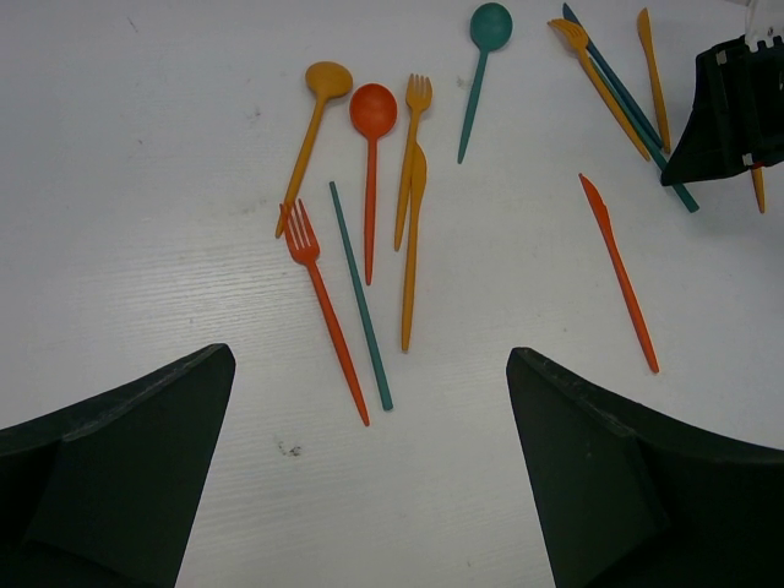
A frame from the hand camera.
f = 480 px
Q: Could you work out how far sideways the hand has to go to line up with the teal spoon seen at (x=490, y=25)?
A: 101 mm to the right.
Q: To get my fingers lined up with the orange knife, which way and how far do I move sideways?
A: 28 mm to the right.
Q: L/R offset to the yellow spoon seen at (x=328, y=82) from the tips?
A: 45 mm to the left.
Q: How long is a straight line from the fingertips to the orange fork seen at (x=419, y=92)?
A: Around 338 mm.
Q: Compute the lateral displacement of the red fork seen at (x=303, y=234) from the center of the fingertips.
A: 60 mm to the left.
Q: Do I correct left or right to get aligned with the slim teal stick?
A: Left.
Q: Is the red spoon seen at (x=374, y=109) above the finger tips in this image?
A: Yep.
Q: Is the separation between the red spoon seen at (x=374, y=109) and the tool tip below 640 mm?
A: Yep.
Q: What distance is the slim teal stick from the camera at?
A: Around 366 mm.
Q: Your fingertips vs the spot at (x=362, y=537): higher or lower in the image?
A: Higher.
